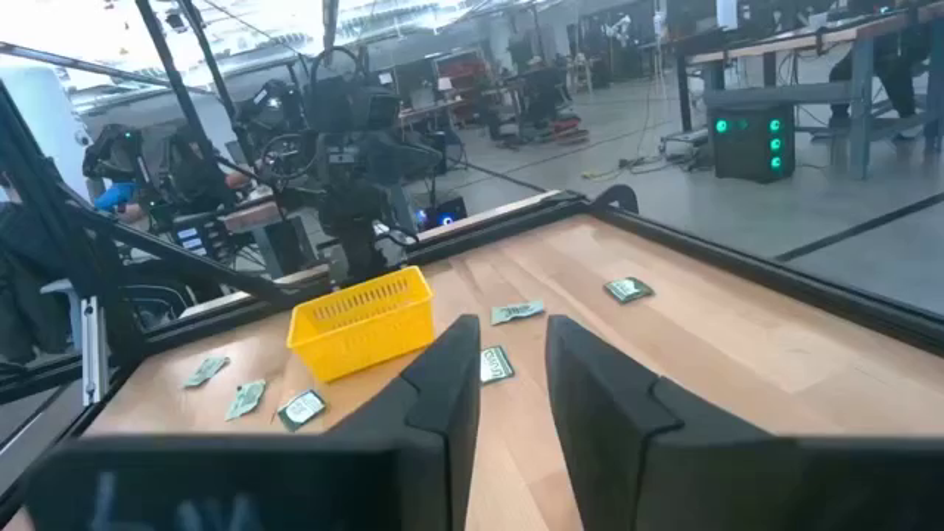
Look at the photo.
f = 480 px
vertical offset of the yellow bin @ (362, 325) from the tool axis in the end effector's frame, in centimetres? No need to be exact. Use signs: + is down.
17
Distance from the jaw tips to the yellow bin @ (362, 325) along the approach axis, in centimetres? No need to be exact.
33
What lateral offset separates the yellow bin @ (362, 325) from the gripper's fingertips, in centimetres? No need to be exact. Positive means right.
-12
